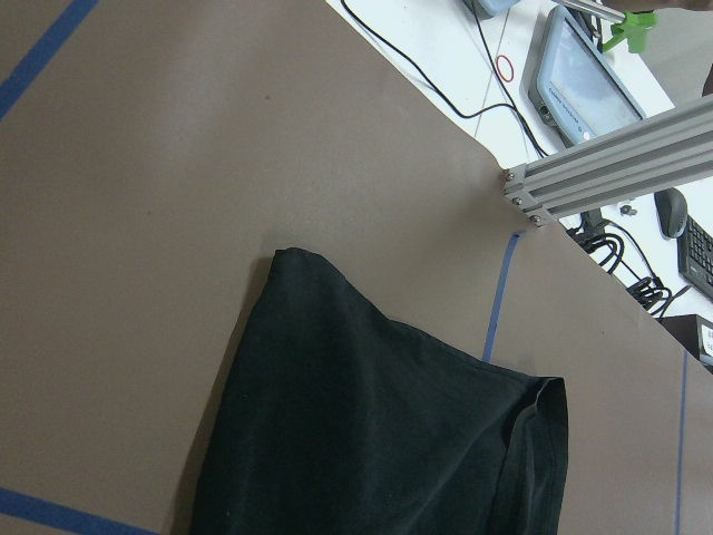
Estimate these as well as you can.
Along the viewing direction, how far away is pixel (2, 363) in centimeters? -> 24.9 cm
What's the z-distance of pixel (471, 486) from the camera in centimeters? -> 42.1 cm
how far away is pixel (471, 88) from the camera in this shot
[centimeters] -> 71.0 cm
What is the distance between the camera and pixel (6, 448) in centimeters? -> 24.4 cm
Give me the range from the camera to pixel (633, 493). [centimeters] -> 58.8 cm
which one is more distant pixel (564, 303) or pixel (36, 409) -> pixel (564, 303)
